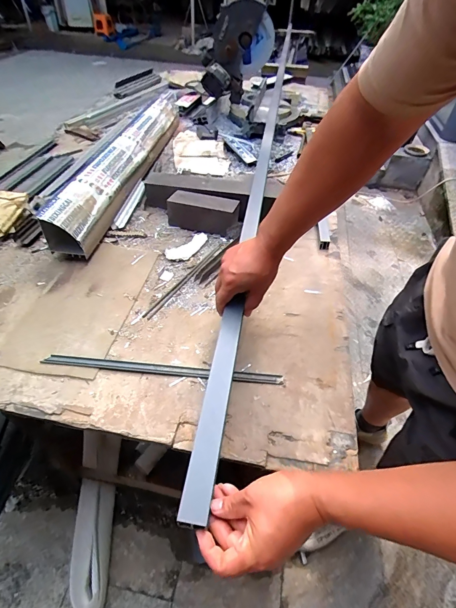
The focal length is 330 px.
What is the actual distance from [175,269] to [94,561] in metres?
0.85

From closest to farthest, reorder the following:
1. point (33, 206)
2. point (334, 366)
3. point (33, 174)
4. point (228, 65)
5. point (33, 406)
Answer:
1. point (33, 406)
2. point (334, 366)
3. point (33, 206)
4. point (33, 174)
5. point (228, 65)

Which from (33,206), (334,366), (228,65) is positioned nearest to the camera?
(334,366)

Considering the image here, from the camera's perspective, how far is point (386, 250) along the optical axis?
217.0 cm

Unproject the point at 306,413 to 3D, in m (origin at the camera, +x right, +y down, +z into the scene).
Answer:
(0.133, 0.186, 0.563)

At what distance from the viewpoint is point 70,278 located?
0.80 metres

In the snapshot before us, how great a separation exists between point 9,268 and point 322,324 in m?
0.76

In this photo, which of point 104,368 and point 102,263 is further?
point 102,263

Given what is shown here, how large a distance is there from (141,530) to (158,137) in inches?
55.84

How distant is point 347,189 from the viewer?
1.545 ft

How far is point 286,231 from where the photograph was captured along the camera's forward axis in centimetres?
52.7

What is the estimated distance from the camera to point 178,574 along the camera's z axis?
96.7 centimetres

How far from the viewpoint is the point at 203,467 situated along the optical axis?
16.62 inches

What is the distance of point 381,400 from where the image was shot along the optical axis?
1023 mm

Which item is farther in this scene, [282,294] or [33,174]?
[33,174]

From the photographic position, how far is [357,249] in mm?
2159

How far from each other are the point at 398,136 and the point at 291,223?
0.570 ft

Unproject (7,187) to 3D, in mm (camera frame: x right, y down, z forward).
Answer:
(-685, -363, 1031)

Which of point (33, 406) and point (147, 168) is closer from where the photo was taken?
point (33, 406)

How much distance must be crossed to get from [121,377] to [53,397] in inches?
4.53

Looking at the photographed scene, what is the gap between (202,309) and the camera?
0.75 metres

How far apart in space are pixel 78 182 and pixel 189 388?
65.7cm

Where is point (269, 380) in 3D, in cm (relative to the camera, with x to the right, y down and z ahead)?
(7.7, 14.1, 61.3)
